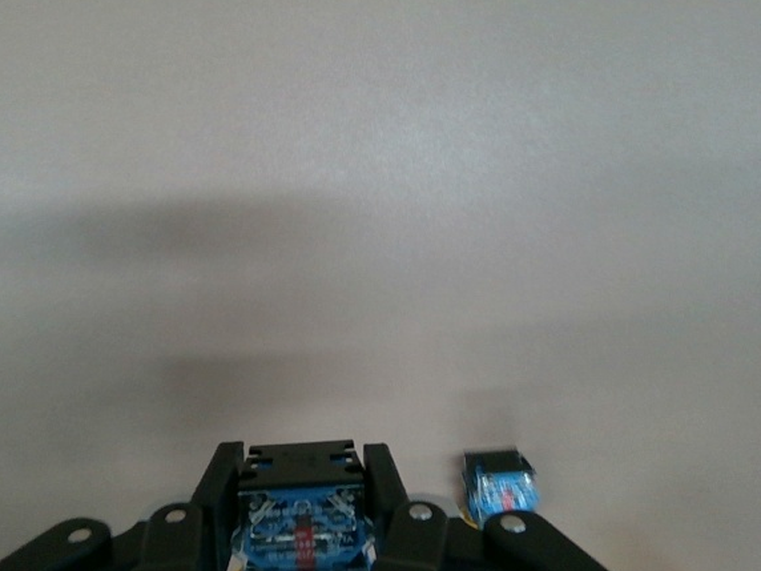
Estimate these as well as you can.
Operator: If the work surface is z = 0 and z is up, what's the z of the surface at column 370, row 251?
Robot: 0 centimeters.
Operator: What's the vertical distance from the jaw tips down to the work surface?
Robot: 12 centimeters.
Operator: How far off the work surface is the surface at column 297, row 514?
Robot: 15 centimeters.
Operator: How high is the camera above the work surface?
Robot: 27 centimeters.
